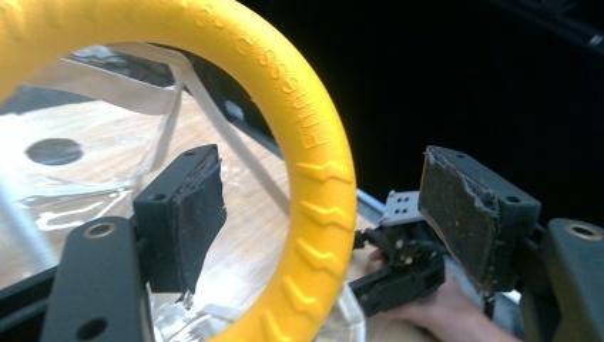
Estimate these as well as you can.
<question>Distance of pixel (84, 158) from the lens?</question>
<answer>In this image, the depth of pixel (84, 158) is roughly 14.4 in.</answer>
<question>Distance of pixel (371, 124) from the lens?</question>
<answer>In this image, the depth of pixel (371, 124) is roughly 46.3 in.</answer>
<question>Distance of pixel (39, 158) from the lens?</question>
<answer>In this image, the depth of pixel (39, 158) is roughly 13.4 in.</answer>
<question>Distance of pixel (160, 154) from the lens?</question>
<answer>In this image, the depth of pixel (160, 154) is roughly 12.4 in.</answer>
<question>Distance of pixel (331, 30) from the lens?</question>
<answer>In this image, the depth of pixel (331, 30) is roughly 45.0 in.</answer>
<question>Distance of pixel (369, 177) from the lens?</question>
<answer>In this image, the depth of pixel (369, 177) is roughly 49.5 in.</answer>
